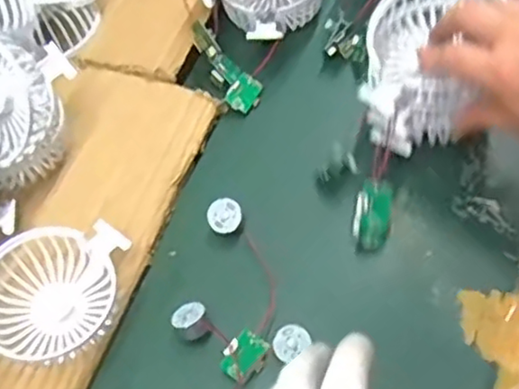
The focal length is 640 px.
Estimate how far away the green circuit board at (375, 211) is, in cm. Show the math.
Endpoints: (376, 179), (368, 253)
Physical size ≈ 4.9 cm
Size in the image = sqrt((376 - 368)^2 + (253 - 179)^2) = 74 px
Distance = focal length * physical size / size in the image = 640 * 4.9 / 74 = 42.4 cm
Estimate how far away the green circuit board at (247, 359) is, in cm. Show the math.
Endpoints: (259, 336), (228, 378)
Physical size ≈ 3.2 cm
Size in the image = sqrt((259 - 228)^2 + (378 - 336)^2) = 52 px
Distance = focal length * physical size / size in the image = 640 * 3.2 / 52 = 39.4 cm
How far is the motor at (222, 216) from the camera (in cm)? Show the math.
Endpoints: (224, 197), (224, 236)
Physical size ≈ 2.6 cm
Size in the image = 236 - 197 = 39 px
Distance = focal length * physical size / size in the image = 640 * 2.6 / 39 = 42.7 cm
